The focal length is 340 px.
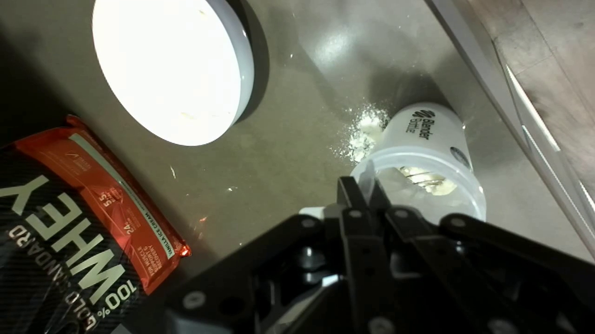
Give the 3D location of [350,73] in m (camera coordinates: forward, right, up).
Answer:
(0.324, 0.048, 0.090)

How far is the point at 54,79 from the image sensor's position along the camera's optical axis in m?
0.488

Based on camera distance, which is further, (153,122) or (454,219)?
(153,122)

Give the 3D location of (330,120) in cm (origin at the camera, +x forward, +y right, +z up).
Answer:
(35.6, 3.2, 4.9)

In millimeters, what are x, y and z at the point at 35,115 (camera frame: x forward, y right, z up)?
(542, -421, 83)

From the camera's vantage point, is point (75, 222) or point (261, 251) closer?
point (261, 251)

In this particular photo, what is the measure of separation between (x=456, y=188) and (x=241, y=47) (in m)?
0.206

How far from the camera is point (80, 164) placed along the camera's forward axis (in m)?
0.461

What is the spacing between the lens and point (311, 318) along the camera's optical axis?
82mm

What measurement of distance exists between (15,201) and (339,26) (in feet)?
1.344

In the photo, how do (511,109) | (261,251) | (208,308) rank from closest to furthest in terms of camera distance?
(208,308) → (261,251) → (511,109)

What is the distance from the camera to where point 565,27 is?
36.55 inches

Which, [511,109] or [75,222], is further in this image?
[75,222]

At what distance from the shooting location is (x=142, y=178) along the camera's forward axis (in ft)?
1.691

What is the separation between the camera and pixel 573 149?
1.056m

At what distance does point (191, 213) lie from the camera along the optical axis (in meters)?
0.512

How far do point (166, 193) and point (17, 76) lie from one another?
0.286 meters

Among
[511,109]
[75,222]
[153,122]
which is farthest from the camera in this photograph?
[75,222]

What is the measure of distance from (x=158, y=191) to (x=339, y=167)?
295 mm

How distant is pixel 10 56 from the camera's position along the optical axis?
502mm

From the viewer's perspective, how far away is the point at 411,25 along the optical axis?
0.286 meters

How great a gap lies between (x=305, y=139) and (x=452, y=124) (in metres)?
0.158

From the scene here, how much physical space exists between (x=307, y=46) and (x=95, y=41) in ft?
0.664
